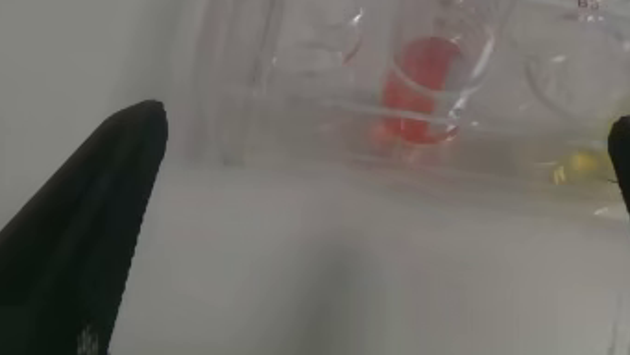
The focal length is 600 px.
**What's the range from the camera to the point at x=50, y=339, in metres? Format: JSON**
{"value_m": 0.076}

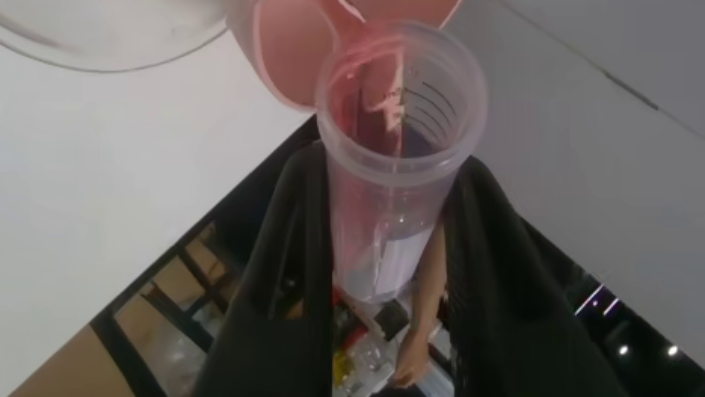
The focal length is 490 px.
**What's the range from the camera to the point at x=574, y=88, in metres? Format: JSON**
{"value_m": 0.412}

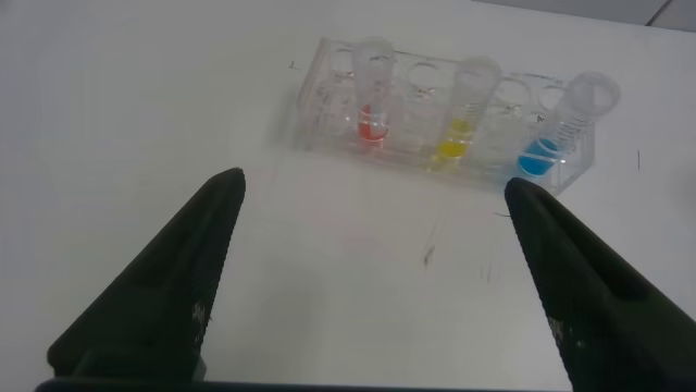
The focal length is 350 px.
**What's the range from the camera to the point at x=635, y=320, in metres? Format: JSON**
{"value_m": 0.070}

